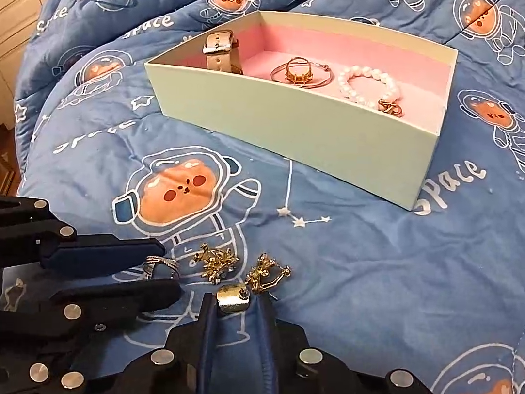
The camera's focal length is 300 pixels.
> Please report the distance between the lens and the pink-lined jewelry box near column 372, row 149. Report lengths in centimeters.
approx. 12.5 centimeters
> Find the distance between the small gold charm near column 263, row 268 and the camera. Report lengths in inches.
approx. 4.9 inches
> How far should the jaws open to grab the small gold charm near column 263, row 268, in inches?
approx. 0.5 inches
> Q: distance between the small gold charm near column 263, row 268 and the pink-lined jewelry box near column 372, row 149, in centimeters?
approx. 7.3 centimeters
